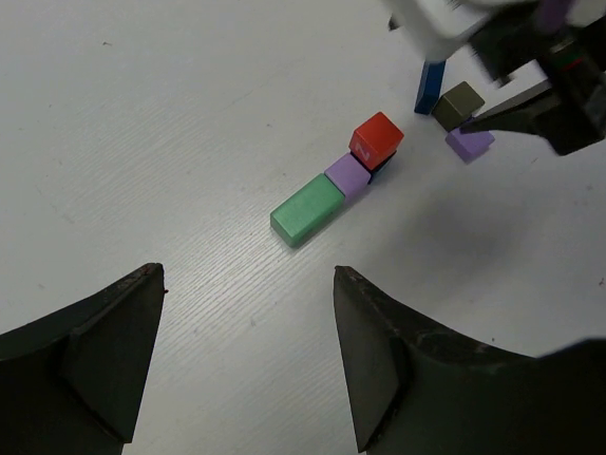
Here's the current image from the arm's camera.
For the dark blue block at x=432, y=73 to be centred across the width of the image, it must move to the left.
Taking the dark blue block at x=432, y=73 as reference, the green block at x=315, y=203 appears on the left side in the photo.
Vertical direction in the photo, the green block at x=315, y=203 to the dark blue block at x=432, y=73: up.
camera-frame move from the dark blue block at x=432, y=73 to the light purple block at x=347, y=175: 8 cm left, 10 cm down and 3 cm back
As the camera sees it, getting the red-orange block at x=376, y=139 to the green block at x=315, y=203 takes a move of 5 cm left, 5 cm down and 2 cm forward.
